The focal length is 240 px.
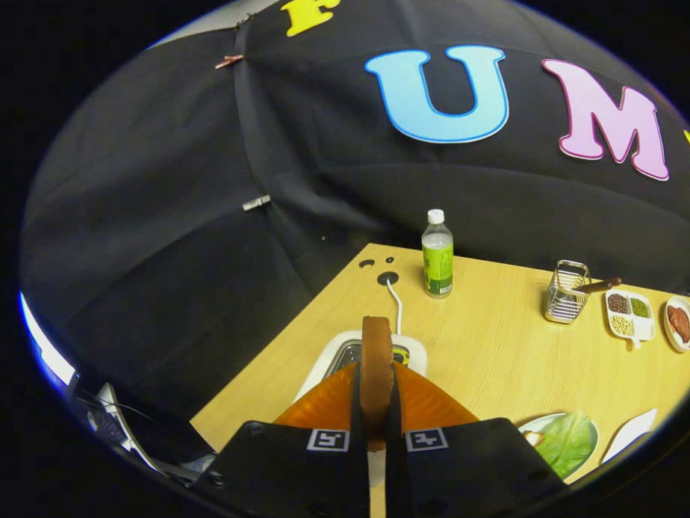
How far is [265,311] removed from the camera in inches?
34.45

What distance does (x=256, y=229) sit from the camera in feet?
2.65

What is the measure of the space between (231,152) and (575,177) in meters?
0.96

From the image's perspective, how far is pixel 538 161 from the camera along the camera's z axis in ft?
1.26

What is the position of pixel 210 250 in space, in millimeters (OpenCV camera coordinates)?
(-421, -36, 682)

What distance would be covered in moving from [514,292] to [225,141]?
962 millimetres

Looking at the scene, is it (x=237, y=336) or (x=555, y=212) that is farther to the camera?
(x=237, y=336)

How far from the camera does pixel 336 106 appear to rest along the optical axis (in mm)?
560

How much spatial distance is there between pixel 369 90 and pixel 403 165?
0.857 feet

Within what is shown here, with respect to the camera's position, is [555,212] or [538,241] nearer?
[555,212]

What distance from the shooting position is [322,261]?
0.95m

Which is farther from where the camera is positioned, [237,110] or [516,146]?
[237,110]

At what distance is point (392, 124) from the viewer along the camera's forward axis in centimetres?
52.6

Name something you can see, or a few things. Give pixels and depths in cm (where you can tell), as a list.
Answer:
- toaster (409,350): 24.5 cm
- bread slice (376,364)

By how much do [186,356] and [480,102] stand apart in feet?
3.72

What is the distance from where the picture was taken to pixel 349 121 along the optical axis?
57.8cm

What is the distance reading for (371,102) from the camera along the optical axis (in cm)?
50.7

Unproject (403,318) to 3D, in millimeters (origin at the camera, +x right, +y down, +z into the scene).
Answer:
(122, 145, 493)
